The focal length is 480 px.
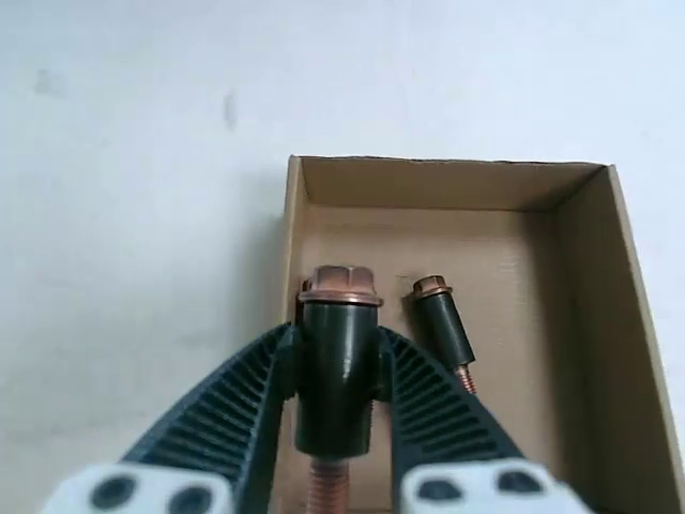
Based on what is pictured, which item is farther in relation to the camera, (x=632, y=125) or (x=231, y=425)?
(x=632, y=125)

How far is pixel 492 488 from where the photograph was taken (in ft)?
0.245

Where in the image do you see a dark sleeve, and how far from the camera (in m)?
(334, 375), 0.124 m

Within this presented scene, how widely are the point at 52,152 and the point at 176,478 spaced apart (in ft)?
0.839

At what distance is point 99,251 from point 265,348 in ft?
0.558

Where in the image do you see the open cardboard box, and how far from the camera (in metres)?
[428,182], 0.234 metres

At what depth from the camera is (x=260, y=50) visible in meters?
0.296

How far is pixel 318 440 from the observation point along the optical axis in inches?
4.84

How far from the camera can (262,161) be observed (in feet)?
0.883

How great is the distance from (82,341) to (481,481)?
0.708 feet

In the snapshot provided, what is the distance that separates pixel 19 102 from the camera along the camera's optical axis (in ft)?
0.926

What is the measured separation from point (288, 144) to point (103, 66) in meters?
0.125

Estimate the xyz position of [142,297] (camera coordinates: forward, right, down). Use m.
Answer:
(0.241, -0.104, 0.020)

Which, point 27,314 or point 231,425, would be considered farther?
point 27,314

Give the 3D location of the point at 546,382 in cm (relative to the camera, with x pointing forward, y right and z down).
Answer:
(23.3, 9.4, 6.0)

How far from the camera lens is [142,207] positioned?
25.7 cm

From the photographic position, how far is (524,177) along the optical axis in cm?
22.9

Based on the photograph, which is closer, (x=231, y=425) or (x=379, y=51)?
(x=231, y=425)

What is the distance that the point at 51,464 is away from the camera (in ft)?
0.701
